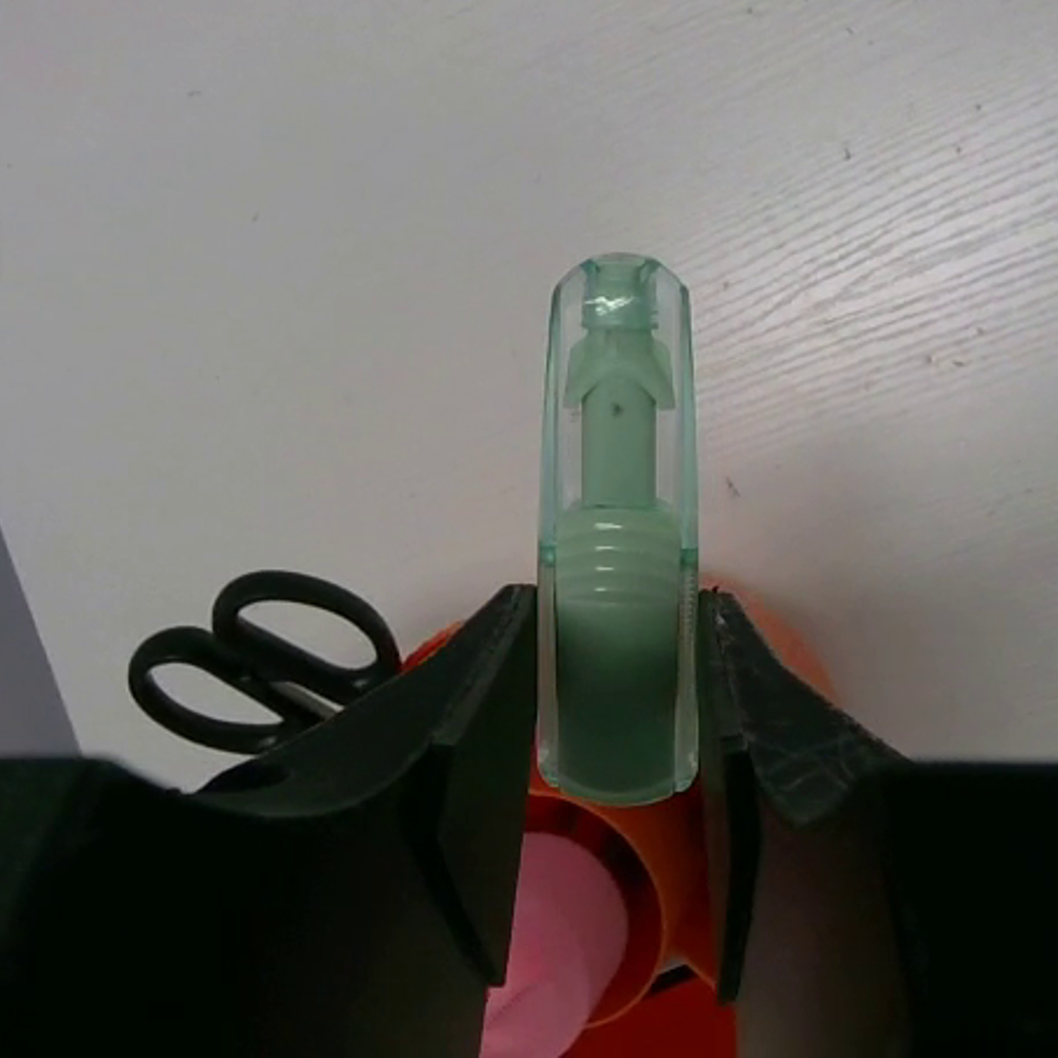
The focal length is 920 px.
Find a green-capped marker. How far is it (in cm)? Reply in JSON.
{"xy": [620, 409], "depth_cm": 13.3}
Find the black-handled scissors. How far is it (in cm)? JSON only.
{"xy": [300, 685], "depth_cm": 24.1}
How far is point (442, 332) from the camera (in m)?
0.348
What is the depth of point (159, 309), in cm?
37.8
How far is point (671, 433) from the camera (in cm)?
13.5
